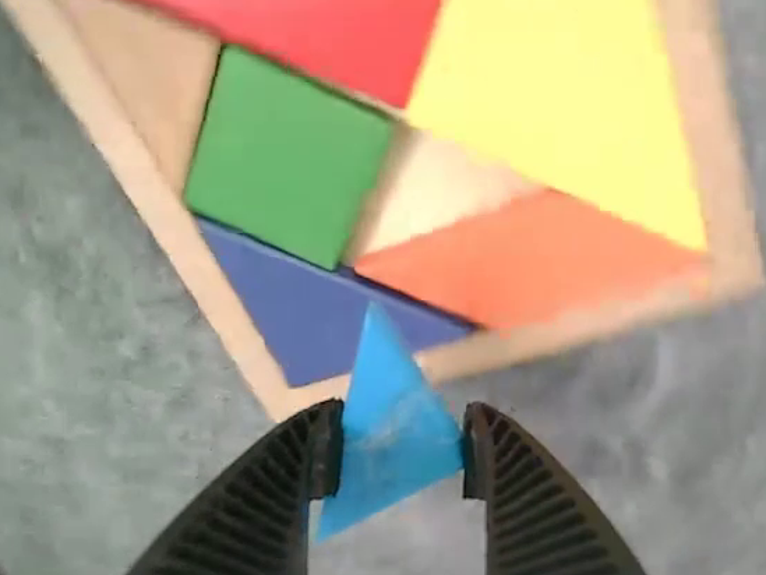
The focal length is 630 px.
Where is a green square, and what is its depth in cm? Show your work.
Pixel: (289, 154)
Endpoints: (203, 124), (366, 195)
Apparent size = √((366 - 203)² + (195 - 124)²) = 178 px
Actual size ≈ 3.5 cm
Distance = focal length · actual size / apparent size = 630 · 3.5 / 178 = 12.4 cm
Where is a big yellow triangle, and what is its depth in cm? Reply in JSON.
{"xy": [550, 78], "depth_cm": 12.0}
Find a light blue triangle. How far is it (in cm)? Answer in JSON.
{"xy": [401, 433], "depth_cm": 11.9}
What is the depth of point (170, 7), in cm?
11.7
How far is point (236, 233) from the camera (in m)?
0.140
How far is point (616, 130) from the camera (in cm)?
12.4
